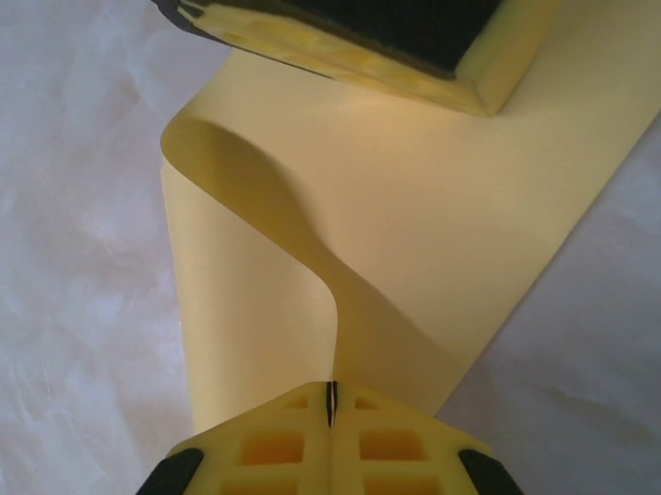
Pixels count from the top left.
- lens-to-sheet at (445, 217) distance (centimetres): 9
- depth reading for the point at (325, 303) (centimetres): 10
- sensor-to-point at (632, 457) distance (centimetres): 8
- estimated depth of the point at (433, 97) (centimetres): 8
- depth to the point at (261, 244) (centimetres): 11
- the point at (547, 111) z-depth (centimetres): 9
